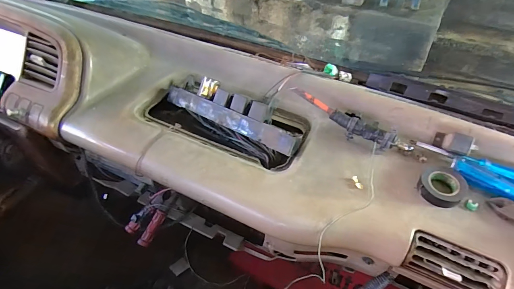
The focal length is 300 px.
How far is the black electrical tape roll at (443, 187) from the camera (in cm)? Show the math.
Edges: (417, 186), (468, 186)
True size ≈ 7.1 cm
Size in pixels = 468 − 417 = 51 px
Depth = focal length × true size / size in pixels = 300 × 7.1 / 51 = 41.8 cm
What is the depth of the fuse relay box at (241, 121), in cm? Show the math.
Edges: (170, 87), (300, 147)
True size ≈ 24.4 cm
Size in pixels = √((300 − 170)² + (147 − 87)²) = 143 px
Depth = focal length × true size / size in pixels = 300 × 24.4 / 143 = 51.2 cm
